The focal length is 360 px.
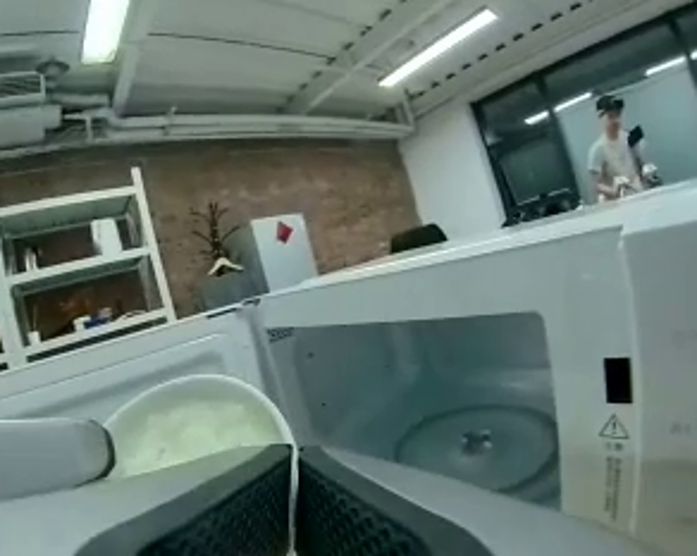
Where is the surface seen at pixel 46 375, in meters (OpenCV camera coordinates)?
(-0.265, 0.088, 0.252)

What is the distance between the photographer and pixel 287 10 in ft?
7.513

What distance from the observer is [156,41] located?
2.108 meters

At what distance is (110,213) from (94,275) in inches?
19.73

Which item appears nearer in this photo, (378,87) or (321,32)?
(321,32)

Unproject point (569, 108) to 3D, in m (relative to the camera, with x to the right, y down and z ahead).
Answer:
(2.655, -1.983, 3.825)

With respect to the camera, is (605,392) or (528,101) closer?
(605,392)

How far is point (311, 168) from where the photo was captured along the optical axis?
4053mm

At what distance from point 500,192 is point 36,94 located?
487.2 centimetres

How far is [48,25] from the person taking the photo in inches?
58.27

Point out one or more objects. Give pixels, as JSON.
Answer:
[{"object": "bowl", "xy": [170, 425]}]

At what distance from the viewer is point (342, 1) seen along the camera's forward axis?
7.745 ft

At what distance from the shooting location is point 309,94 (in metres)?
3.543

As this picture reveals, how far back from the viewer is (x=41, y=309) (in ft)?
6.678

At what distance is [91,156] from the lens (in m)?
2.508

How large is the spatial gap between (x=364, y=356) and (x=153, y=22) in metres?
2.653

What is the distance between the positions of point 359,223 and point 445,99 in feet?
6.771

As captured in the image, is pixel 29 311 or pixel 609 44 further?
pixel 609 44
